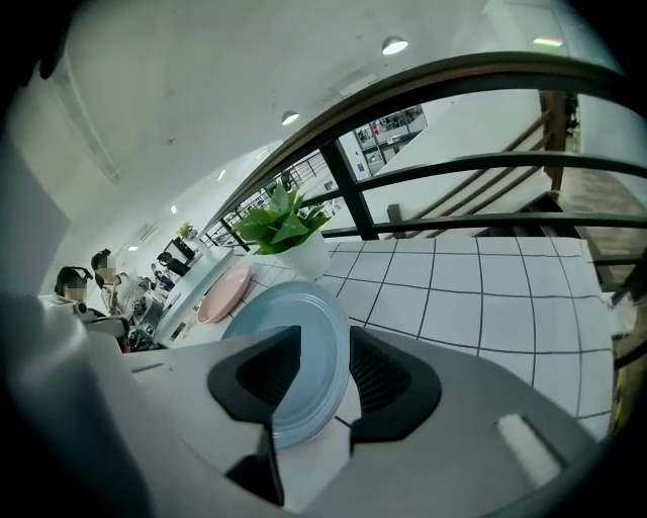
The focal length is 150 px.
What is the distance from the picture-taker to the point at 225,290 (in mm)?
492

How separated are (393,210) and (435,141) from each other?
3.182 ft

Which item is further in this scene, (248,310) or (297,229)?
(248,310)

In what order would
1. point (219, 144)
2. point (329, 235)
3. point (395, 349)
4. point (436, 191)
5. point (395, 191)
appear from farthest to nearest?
1. point (219, 144)
2. point (395, 191)
3. point (436, 191)
4. point (329, 235)
5. point (395, 349)

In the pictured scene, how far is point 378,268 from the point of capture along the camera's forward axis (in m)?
0.25

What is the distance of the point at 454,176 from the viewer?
1.23m

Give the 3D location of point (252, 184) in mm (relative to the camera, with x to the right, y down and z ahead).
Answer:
(-356, -330, 661)

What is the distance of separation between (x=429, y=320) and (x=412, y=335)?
0.03 m

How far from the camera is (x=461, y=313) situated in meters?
0.14

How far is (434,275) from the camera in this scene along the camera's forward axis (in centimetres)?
18.7

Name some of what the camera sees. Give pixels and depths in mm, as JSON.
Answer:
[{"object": "blue plate", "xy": [288, 315], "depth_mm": 253}, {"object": "dark railing", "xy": [455, 167], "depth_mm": 273}]

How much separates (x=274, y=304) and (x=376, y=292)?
0.19 m

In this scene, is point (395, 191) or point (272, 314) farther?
point (395, 191)

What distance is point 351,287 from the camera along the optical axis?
0.816ft

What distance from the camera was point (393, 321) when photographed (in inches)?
6.84

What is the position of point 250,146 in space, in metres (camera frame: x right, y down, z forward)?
(-2.245, -3.166, 3.714)

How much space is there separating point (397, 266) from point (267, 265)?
0.39m

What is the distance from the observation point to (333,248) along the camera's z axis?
0.36 metres
